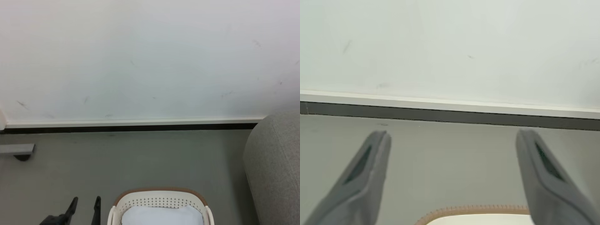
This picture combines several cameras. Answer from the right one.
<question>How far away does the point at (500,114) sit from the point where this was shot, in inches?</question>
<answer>Approx. 33.3 inches</answer>
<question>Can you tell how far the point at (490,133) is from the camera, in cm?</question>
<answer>Approx. 83.6 centimeters</answer>
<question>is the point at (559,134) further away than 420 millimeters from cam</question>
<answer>Yes</answer>
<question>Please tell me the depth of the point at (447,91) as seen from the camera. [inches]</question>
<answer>Approx. 31.0 inches</answer>
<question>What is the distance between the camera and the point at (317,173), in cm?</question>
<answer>Approx. 65.7 centimeters</answer>
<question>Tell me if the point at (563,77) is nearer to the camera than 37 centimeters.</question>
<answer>No</answer>
